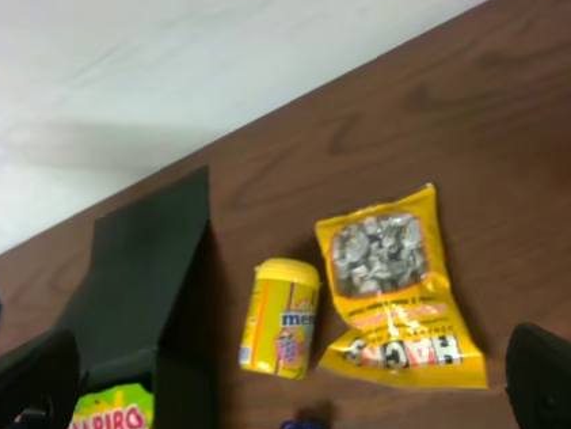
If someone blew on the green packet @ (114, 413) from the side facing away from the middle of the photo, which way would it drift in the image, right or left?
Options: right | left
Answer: right
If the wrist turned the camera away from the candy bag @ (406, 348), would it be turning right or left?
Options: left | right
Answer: left
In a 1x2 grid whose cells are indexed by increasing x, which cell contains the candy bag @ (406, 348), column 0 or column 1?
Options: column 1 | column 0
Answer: column 1
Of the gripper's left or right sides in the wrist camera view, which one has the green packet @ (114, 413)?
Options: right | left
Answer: left
